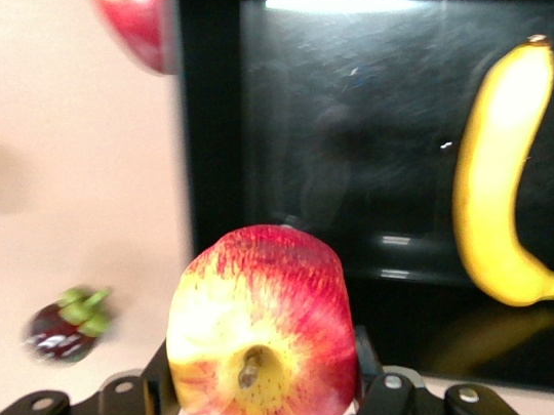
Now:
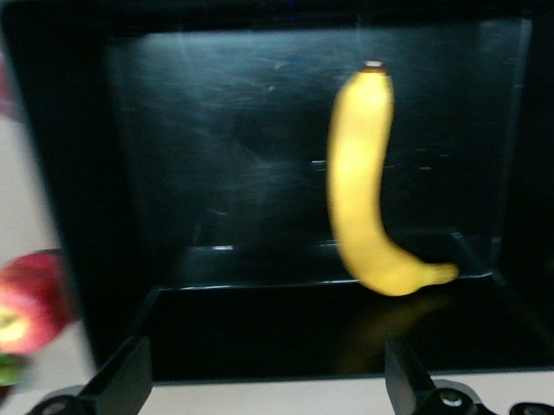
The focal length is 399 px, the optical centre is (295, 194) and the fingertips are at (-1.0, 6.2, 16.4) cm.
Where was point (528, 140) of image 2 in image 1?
out of view
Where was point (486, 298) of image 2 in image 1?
out of view
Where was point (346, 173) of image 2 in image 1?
[489, 157]
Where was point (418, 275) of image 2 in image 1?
[542, 285]
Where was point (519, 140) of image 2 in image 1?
out of view
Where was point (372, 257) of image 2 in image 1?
[498, 257]
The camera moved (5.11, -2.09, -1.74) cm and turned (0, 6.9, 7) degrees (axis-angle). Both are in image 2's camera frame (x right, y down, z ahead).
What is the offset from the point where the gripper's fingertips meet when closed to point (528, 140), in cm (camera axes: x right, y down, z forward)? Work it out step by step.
In image 1: out of view, so can't triangulate
Depth ≈ 28.8 cm
Right of the camera ≈ 17.0 cm
Down from the camera ≈ -3.9 cm
From the fingertips = (right, down, depth) − fingertips = (17.0, -3.9, 28.8) − (-1.0, 6.2, 16.4) = (18.0, -10.1, 12.4) cm
Between the fingers? no
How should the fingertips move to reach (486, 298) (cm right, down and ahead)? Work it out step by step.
In image 1: out of view, so can't triangulate
Depth ≈ 32.4 cm
Right of the camera ≈ 15.7 cm
Down from the camera ≈ 8.6 cm
From the fingertips = (right, down, depth) − fingertips = (15.7, 8.6, 32.4) − (-1.0, 6.2, 16.4) = (16.7, 2.4, 16.0) cm
Between the fingers? no
